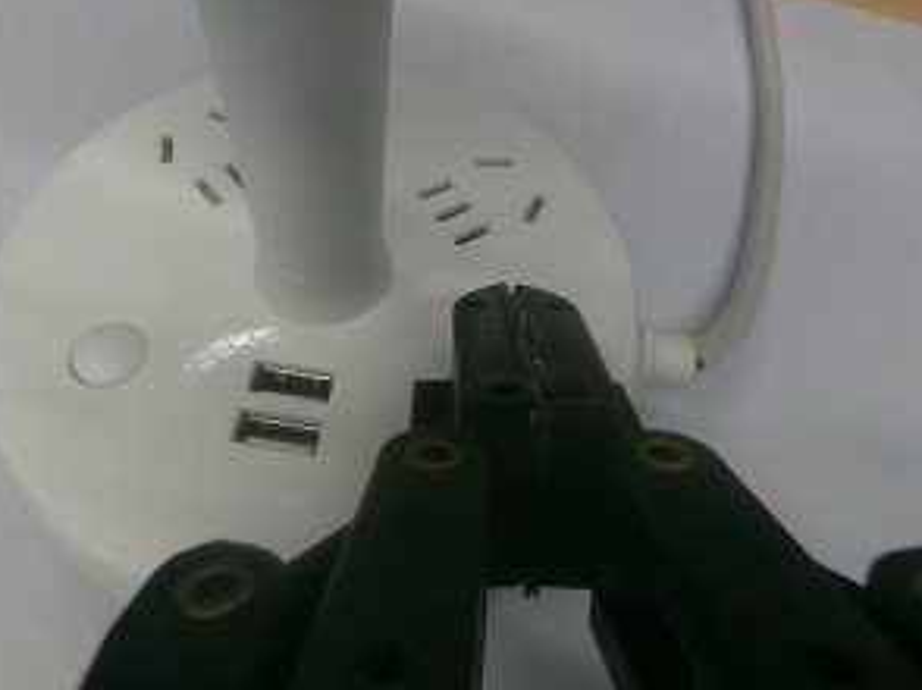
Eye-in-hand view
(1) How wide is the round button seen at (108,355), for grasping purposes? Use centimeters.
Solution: 1.2 cm
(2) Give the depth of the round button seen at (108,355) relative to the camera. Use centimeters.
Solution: 11.1 cm
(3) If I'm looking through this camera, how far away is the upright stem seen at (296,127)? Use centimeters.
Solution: 8.3 cm
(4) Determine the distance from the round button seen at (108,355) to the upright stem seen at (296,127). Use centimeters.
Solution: 5.5 cm
